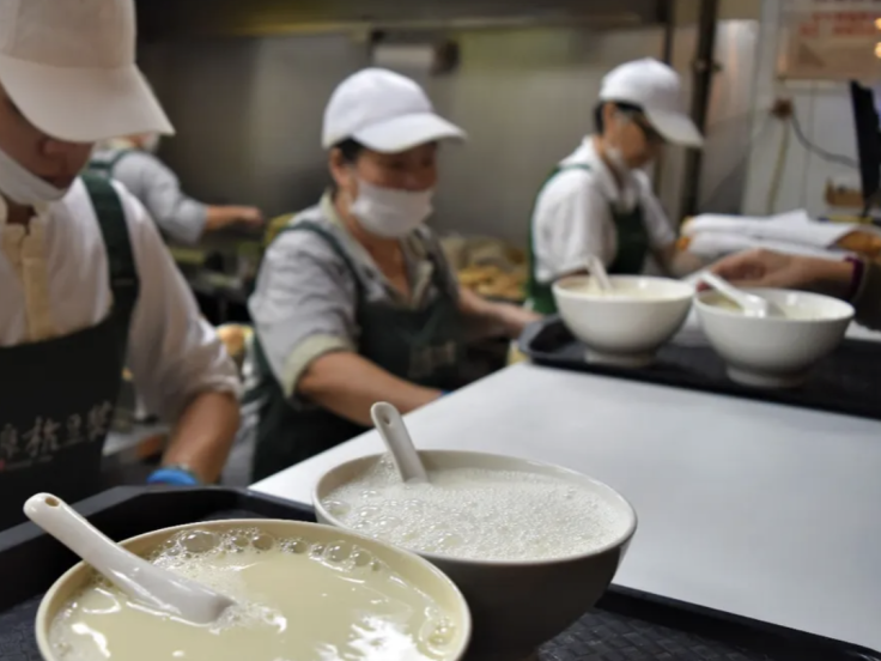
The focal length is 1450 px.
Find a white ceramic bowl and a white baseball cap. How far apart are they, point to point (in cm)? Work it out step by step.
White ceramic bowl: pixel (773, 335), depth ≈ 156.0 cm
White baseball cap: pixel (383, 114), depth ≈ 218.3 cm
Offset across the image ≈ 50.3 cm
Depth offset = 218.3 - 156.0 = 62.3 cm
Distance = sqrt(offset across the image^2 + depth offset^2) = sqrt(50.3^2 + 62.3^2) = 80.1 cm
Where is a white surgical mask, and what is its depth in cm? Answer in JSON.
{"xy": [0, 164], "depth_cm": 158.7}
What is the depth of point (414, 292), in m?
2.197
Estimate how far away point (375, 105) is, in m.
2.183
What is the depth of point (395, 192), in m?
2.157
